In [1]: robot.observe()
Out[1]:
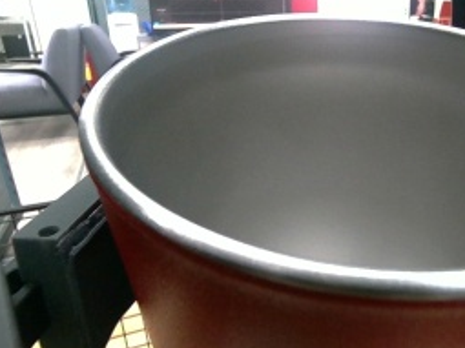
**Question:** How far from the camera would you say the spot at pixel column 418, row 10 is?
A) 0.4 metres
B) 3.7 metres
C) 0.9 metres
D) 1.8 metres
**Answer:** D) 1.8 metres

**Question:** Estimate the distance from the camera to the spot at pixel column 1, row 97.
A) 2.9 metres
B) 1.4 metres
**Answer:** A) 2.9 metres

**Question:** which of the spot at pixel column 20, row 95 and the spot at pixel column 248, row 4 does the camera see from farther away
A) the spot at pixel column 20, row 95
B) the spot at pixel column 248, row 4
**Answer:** A) the spot at pixel column 20, row 95

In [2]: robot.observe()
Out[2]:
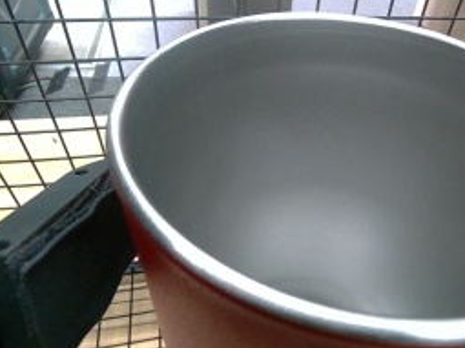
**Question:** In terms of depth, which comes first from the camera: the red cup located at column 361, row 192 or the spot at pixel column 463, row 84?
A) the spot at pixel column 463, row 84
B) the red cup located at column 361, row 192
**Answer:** A) the spot at pixel column 463, row 84

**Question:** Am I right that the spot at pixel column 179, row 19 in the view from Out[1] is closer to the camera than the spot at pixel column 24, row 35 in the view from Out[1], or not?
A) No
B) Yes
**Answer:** B) Yes

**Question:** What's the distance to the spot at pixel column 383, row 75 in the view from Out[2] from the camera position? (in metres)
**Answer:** 0.1 metres.

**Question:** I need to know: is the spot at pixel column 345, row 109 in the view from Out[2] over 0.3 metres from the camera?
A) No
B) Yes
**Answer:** A) No

